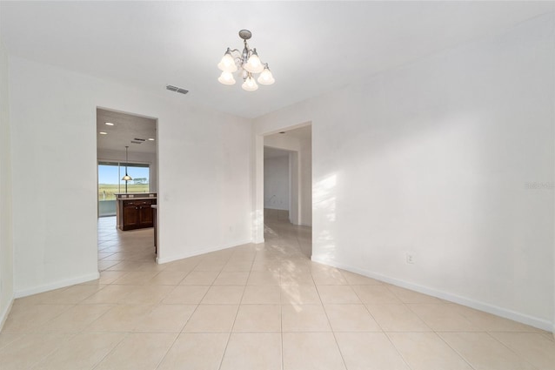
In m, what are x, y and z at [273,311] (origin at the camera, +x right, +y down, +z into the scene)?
(-0.04, 1.28, 2.19)

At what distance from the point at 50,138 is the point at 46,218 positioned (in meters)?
0.99

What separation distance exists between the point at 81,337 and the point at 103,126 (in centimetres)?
520

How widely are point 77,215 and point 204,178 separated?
1855mm

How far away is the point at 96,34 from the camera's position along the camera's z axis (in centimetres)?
213

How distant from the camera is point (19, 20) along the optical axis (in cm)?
194

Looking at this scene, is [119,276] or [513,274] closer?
[513,274]

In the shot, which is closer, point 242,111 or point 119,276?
point 119,276

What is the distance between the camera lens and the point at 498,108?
2086 millimetres

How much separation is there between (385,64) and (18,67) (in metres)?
4.34

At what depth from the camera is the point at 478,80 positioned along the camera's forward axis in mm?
2202

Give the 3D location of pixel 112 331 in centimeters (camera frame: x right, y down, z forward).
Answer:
(-143, 127, 188)

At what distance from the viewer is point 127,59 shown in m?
2.56

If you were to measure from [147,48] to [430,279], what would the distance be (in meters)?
4.07

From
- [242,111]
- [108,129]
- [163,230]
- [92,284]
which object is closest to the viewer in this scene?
[92,284]

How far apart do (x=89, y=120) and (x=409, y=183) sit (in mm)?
4265

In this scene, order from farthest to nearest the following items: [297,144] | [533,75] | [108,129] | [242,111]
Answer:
[297,144] > [108,129] > [242,111] > [533,75]

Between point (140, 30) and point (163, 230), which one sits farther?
point (163, 230)

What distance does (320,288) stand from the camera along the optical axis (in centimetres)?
268

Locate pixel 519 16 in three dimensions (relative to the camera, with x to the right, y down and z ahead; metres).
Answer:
(2.15, -1.49, 1.93)

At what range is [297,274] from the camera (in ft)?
10.2

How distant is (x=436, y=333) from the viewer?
1859 millimetres

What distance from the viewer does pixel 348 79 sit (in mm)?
3062
